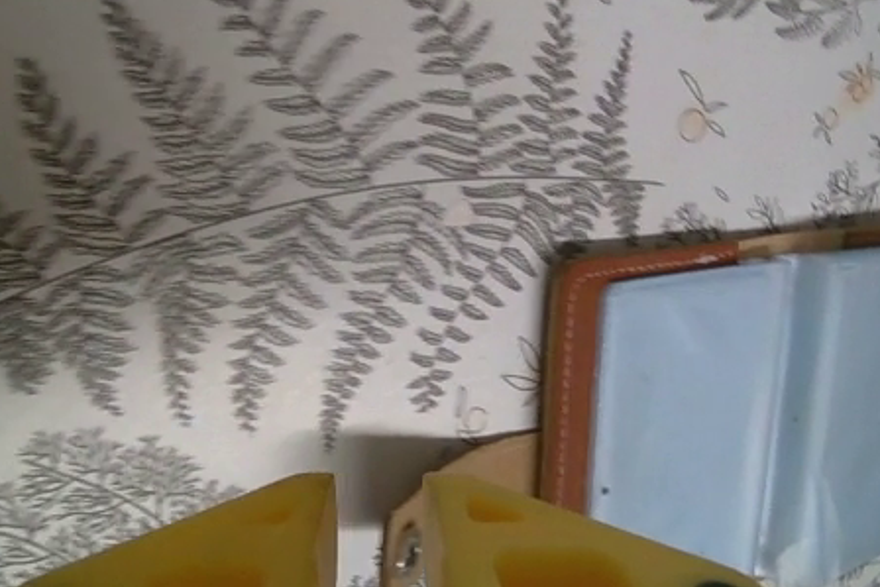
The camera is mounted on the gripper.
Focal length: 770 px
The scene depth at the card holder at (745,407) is 7.5 in.
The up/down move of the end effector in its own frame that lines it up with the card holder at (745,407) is 2.1 in down.
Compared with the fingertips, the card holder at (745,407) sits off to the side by 3.7 in right.
